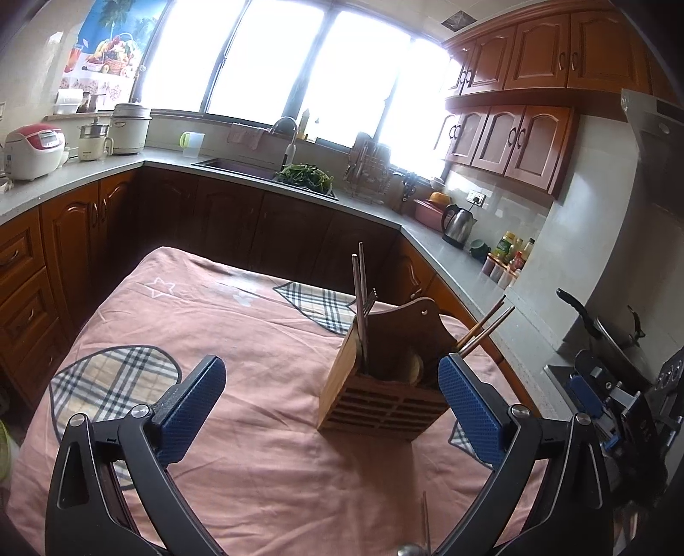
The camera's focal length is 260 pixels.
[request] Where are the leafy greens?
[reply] The leafy greens are at the sink, next to the faucet.
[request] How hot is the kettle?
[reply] Can't tell from the photo.
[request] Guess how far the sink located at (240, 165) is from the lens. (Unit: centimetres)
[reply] About 149.4 cm
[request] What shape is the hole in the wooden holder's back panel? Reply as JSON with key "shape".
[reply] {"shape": "round"}
